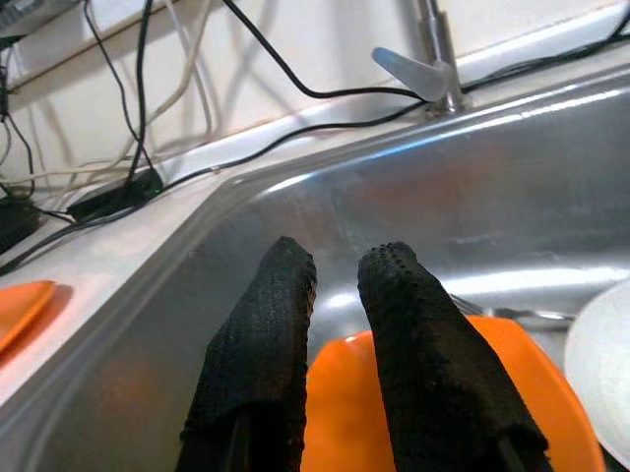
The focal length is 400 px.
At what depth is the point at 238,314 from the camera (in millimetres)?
69

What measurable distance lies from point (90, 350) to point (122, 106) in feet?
1.24

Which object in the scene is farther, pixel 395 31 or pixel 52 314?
pixel 395 31

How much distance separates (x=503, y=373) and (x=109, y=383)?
26.1cm

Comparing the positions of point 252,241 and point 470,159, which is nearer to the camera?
point 470,159

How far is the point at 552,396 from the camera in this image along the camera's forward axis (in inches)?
9.25

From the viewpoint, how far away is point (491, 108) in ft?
1.11

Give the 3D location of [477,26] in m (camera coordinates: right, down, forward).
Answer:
(0.162, -0.201, 0.382)

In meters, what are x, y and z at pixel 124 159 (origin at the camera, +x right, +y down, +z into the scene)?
(-0.267, -0.101, 0.554)

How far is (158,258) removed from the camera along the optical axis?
1.127ft

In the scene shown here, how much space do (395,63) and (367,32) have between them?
9.7 centimetres

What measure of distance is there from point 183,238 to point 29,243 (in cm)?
38.7

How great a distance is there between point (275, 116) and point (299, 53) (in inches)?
3.30

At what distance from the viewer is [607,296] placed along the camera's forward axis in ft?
0.94

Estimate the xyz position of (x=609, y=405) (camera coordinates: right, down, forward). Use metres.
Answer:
(0.182, 0.107, 0.238)

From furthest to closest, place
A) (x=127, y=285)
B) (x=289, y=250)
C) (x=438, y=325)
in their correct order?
(x=127, y=285), (x=289, y=250), (x=438, y=325)

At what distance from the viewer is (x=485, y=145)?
1.105 ft

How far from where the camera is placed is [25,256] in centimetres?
50.7

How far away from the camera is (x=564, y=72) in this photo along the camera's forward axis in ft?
1.15

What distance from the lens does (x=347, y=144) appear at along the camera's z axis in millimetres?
403

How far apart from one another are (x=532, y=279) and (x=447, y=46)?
23.2 centimetres

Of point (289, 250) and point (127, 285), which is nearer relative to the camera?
point (289, 250)

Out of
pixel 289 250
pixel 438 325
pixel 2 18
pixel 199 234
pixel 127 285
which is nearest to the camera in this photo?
pixel 438 325
